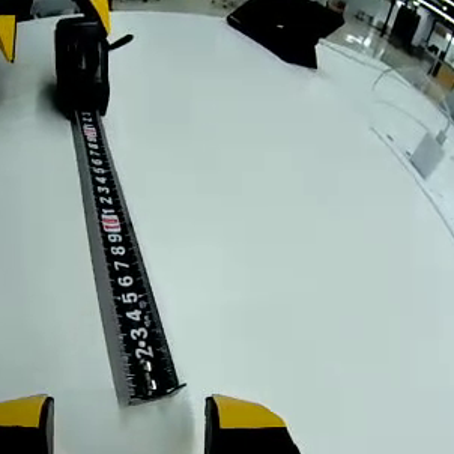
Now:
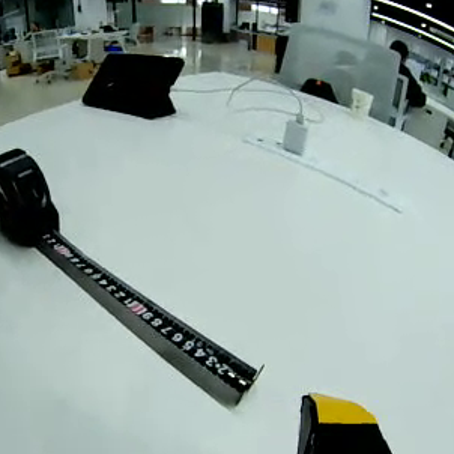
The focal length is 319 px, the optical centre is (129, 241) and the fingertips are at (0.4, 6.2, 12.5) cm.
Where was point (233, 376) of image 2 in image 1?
[148, 369]
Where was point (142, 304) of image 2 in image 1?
[120, 222]
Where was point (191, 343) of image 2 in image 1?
[134, 297]
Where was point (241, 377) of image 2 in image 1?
[155, 378]
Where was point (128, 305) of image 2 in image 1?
[103, 216]
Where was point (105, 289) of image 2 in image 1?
[96, 187]
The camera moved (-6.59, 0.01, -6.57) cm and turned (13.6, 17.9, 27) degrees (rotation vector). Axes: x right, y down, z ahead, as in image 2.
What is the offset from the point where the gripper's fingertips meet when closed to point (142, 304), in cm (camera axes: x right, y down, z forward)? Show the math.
In image 1: (120, 222)
Lens distortion: small
Without the rotation = (120, 222) rotated by (-13.6, -17.9, -27) degrees = (28, 329)
Disparity in x = 28 - 142 = -114 px
Pixels from centre = 28 - 129 = -101 px
Depth = (focal length × move right - pixels from centre × move ahead) / disparity = (319 × (-6.59) - (-101) × (-6.57)) / (-114) = (-2102.21 - 663.57) / (-114) = -2765.78 / (-114) = 24.3 cm
Right of the camera = (x - centre x) × depth / focal length = (142 - 129) × 24.3 / 319 = 1.0 cm
Down from the camera = (y - centre y) × depth / focal length = (304 - 241) × 24.3 / 319 = 4.8 cm
Offset = (right, down, depth) - fingertips = (1.0, 4.8, 24.3) - (0.4, 6.2, 12.5) = (0.6, -1.4, 11.8) cm
Between the fingers? no
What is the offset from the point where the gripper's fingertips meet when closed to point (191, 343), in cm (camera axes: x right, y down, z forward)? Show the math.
In image 1: (134, 297)
Lens distortion: small
Without the rotation = (134, 297) rotated by (-13.6, -17.9, -27) degrees = (79, 396)
Disparity in x = 79 - 191 = -112 px
Pixels from centre = 79 - 129 = -50 px
Depth = (focal length × move right - pixels from centre × move ahead) / disparity = (319 × (-6.59) - (-50) × (-6.57)) / (-112) = (-2102.21 - 328.5) / (-112) = -2430.71 / (-112) = 21.7 cm
Right of the camera ≈ 4.4 cm
Down from the camera ≈ 7.3 cm
Offset = (right, down, depth) - fingertips = (4.4, 7.3, 21.7) - (0.4, 6.2, 12.5) = (4.0, 1.1, 9.2) cm
Between the fingers? no
